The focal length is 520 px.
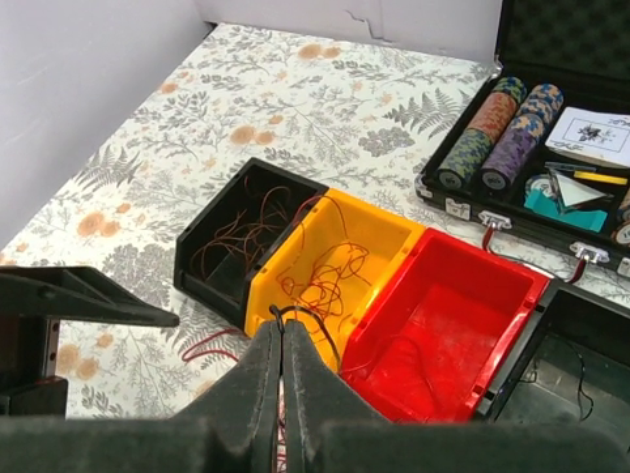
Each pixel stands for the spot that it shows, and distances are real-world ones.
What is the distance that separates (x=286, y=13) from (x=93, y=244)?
1.680 feet

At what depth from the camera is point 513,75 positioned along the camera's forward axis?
66.3cm

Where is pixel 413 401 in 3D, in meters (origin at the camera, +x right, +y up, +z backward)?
(0.094, -0.158, -0.488)

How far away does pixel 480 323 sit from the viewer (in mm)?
521

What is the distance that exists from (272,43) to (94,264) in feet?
1.610

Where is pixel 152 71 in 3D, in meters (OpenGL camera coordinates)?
(-0.307, 0.311, -0.970)

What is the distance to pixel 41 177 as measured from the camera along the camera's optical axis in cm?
84.3

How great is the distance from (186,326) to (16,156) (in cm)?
44.3

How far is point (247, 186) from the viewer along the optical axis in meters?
0.625

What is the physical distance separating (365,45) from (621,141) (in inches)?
16.51

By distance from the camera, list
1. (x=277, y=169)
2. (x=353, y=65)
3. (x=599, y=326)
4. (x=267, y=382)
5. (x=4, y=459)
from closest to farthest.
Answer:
(x=4, y=459) < (x=267, y=382) < (x=599, y=326) < (x=277, y=169) < (x=353, y=65)

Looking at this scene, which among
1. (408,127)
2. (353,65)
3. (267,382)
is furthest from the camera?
(353,65)

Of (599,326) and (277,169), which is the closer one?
(599,326)

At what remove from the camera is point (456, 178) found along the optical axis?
593 mm

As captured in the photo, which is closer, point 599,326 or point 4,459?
point 4,459

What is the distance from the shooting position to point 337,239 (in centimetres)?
60.7

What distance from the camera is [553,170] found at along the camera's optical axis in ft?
1.918

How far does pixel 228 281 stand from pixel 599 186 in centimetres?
42.9

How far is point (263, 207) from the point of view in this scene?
651 millimetres

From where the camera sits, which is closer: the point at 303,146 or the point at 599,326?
the point at 599,326

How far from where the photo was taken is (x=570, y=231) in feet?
1.709

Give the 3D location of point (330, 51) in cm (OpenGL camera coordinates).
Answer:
(2.4, 30.2, -85.9)

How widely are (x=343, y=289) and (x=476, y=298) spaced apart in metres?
0.142
